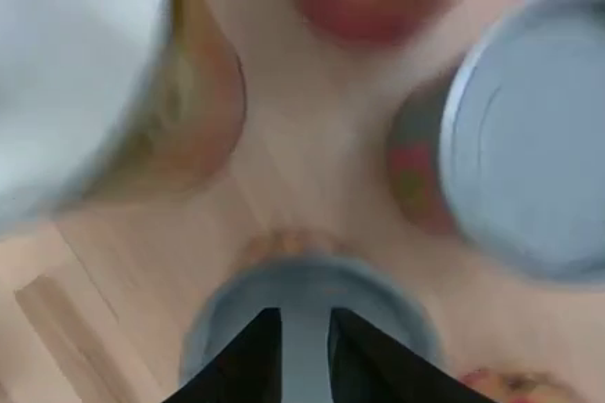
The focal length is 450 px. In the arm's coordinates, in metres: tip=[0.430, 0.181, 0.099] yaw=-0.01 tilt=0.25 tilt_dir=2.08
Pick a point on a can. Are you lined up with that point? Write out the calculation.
Can: pixel (543, 158)
Spot straight below the gripper: (314, 279)
Offset right in the picture: about 0.054 m
Offset up in the picture: about 0.042 m
Picture right, in the arm's axes = (cos(yaw), sin(yaw)) = (cos(-0.01), sin(-0.01)) = (1.000, -0.010)
Picture up, in the arm's axes = (-sin(yaw), cos(yaw)) = (0.010, 1.000)
Move = offset right * picture right + offset up * picture up = 0.054 * (1.000, -0.010) + 0.042 * (0.010, 1.000) = (0.054, 0.041) m
New position = tip + move = (0.430, 0.181) + (0.054, 0.041) = (0.484, 0.222) m
Distance to move = sqrt(0.054^2 + 0.041^2) = 0.068 m
Lined up (within 0.02 m)? 0.068 >= 0.02, so no
